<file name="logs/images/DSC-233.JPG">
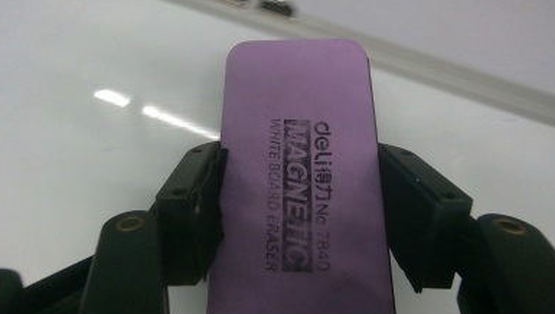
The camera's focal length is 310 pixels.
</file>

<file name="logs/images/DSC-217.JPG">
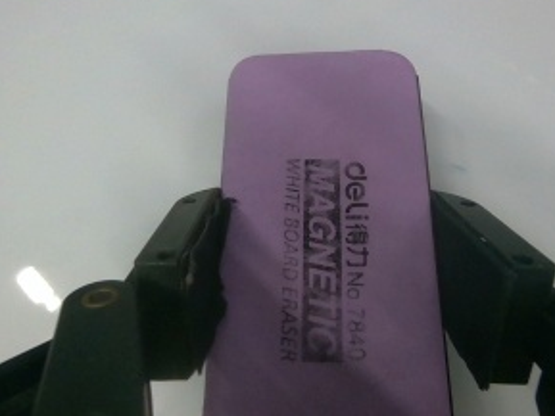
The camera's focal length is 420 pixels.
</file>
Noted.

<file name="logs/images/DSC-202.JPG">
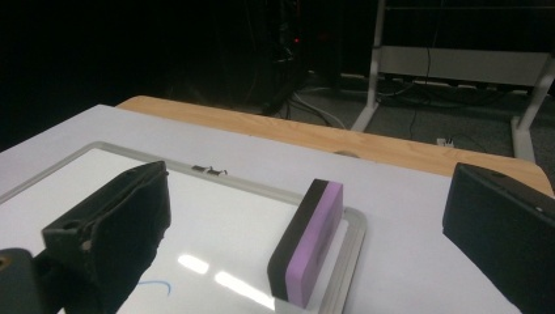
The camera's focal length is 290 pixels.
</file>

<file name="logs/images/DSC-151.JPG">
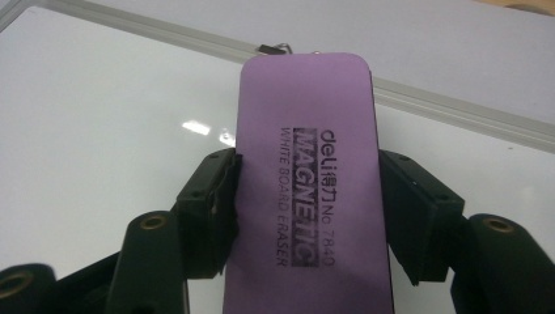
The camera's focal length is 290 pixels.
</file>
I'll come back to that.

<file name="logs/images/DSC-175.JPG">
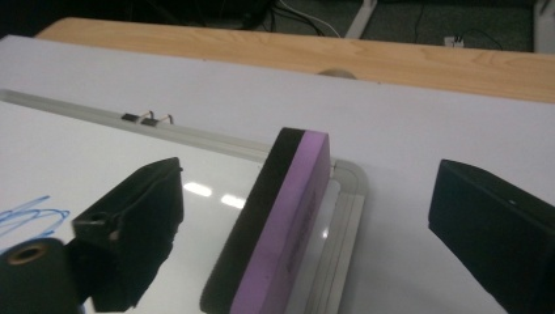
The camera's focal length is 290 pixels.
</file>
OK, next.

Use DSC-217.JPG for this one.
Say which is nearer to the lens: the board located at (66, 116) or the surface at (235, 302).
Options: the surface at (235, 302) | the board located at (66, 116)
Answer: the surface at (235, 302)
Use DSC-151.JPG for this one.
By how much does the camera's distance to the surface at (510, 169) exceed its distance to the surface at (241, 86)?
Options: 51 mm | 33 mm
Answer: 51 mm
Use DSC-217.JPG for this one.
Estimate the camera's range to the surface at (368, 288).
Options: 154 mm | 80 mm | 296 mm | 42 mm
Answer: 80 mm
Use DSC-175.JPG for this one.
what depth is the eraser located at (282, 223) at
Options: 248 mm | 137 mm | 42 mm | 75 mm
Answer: 137 mm
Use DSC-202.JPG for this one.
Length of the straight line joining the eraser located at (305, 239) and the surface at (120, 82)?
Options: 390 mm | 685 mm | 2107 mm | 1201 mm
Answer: 1201 mm
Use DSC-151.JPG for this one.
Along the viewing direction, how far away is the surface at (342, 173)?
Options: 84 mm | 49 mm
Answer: 84 mm
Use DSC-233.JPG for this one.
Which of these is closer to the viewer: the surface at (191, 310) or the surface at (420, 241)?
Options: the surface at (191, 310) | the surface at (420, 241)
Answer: the surface at (420, 241)
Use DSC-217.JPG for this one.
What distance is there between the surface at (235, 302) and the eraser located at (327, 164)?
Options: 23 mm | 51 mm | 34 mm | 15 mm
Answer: 34 mm
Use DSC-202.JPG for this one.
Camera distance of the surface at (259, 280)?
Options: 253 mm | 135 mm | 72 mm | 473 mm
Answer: 253 mm
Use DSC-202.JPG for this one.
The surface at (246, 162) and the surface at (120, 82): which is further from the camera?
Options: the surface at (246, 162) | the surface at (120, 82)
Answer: the surface at (120, 82)
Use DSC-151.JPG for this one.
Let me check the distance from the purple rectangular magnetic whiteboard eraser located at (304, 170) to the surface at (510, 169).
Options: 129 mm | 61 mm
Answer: 129 mm
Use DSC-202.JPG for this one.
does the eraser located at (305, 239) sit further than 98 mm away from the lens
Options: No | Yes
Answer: Yes
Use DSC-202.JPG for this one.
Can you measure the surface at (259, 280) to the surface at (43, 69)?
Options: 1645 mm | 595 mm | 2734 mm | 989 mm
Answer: 989 mm
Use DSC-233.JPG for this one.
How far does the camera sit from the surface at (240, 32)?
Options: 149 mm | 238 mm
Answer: 149 mm
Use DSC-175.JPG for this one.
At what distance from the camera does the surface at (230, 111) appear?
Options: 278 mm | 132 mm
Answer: 278 mm
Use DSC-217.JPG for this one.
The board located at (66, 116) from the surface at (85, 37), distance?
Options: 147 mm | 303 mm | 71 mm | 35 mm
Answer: 35 mm
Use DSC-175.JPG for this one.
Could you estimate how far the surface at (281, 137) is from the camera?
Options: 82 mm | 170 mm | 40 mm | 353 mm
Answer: 170 mm
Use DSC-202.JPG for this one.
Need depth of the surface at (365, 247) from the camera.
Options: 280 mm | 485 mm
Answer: 280 mm
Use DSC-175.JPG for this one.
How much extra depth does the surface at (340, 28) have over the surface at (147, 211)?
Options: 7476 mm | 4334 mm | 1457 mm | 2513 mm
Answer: 1457 mm
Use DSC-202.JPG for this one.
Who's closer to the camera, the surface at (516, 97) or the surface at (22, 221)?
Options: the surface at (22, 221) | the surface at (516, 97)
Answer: the surface at (22, 221)
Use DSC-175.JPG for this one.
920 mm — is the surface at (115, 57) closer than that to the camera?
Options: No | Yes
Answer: Yes
